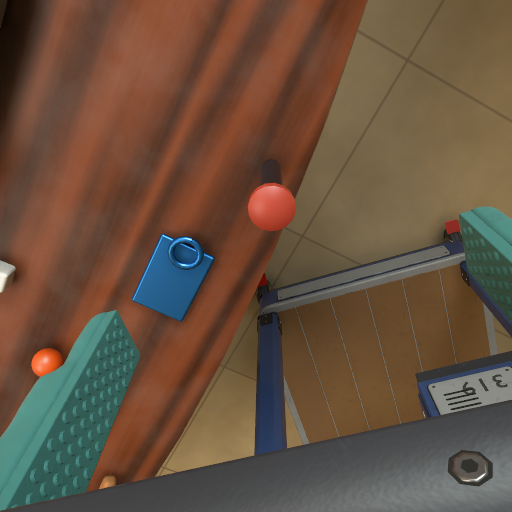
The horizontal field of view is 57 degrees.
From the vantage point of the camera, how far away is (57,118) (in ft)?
1.132

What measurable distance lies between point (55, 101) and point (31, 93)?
1.7cm

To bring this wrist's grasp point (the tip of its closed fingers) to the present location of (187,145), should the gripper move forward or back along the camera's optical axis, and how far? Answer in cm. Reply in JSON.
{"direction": "forward", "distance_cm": 19.9}

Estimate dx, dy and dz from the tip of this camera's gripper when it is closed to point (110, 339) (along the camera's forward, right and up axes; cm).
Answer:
(-0.7, -5.5, -1.5)

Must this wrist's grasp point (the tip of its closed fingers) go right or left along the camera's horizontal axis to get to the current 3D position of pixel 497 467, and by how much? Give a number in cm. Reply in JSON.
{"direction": "right", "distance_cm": 1.7}

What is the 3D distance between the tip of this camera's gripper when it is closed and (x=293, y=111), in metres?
0.226

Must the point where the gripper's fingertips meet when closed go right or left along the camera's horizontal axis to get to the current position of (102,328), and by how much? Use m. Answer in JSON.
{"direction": "left", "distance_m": 0.058}

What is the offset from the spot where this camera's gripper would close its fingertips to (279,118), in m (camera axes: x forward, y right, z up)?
(0.193, 0.007, 0.111)

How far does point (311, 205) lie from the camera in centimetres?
120.7

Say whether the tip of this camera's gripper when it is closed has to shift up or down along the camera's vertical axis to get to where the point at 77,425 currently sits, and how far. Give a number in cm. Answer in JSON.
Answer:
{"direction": "down", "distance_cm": 3.1}

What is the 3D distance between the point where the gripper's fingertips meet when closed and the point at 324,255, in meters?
1.127

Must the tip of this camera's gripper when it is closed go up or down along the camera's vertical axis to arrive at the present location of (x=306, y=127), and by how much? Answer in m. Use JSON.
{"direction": "up", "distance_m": 0.107}

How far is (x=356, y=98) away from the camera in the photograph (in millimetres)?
1096

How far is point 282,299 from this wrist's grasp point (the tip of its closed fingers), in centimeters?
102.1

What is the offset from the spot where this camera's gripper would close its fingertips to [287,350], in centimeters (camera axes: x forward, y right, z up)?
(104.9, 7.0, -22.9)

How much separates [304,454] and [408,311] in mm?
1149

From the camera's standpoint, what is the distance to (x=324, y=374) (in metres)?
1.231

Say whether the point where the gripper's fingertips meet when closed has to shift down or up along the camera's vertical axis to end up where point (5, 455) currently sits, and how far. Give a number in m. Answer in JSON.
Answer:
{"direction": "down", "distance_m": 0.033}

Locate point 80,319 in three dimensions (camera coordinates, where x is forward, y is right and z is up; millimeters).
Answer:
(418, -155, -56)

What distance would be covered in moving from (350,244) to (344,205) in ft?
0.364
